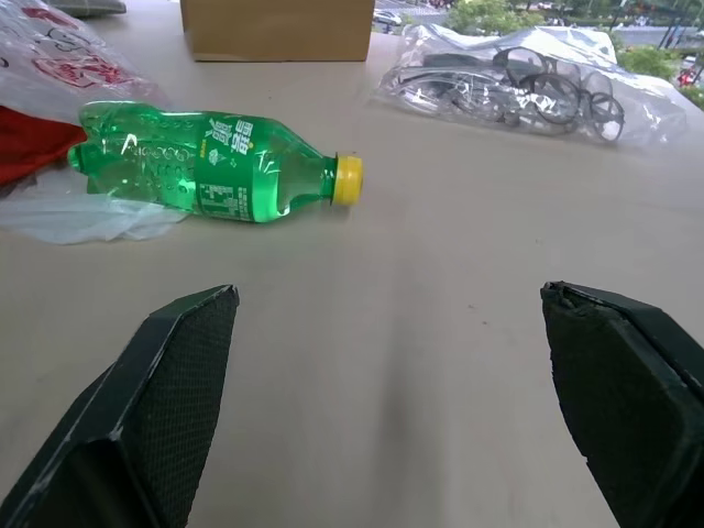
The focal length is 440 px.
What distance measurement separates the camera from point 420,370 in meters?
0.20

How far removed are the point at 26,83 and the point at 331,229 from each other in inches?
8.15

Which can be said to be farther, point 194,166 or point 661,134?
point 661,134

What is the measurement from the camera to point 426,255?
256 mm

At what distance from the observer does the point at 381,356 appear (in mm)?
198

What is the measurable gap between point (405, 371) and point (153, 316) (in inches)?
5.41

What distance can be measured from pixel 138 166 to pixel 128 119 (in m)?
0.03

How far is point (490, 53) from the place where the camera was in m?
0.44

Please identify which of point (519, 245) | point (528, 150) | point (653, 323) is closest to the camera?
point (653, 323)

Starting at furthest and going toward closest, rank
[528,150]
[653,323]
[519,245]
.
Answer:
[528,150], [519,245], [653,323]

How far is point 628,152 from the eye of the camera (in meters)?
0.40

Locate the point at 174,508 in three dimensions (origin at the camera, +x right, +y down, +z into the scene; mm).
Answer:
(-27, 38, 66)

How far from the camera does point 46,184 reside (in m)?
0.25

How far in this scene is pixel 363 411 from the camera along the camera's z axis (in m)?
0.18

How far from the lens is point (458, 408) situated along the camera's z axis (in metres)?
0.18

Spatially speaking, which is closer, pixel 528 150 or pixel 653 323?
pixel 653 323

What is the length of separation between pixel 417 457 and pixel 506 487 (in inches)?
1.31

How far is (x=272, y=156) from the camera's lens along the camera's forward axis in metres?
0.23

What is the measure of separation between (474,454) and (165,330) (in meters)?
0.14

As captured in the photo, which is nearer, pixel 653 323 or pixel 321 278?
pixel 653 323

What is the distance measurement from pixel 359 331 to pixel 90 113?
18.7 centimetres

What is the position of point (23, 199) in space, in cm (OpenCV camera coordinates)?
(-18.1, -3.6, 24.0)

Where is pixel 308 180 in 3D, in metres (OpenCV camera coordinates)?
(-0.021, -0.047, 0.242)
